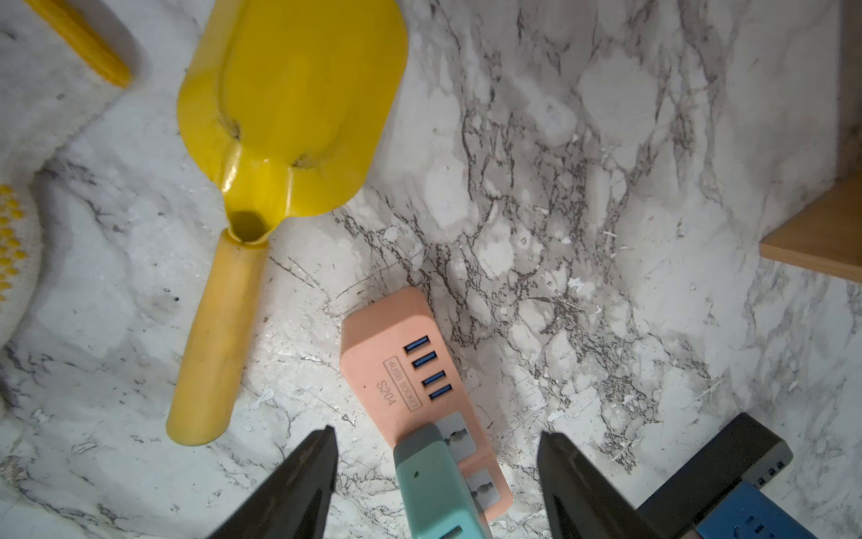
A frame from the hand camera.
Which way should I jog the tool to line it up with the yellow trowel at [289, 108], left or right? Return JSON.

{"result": "left"}

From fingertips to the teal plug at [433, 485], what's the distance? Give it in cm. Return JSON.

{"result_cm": 5.4}

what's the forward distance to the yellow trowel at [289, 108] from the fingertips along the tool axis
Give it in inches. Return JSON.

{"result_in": 2.3}

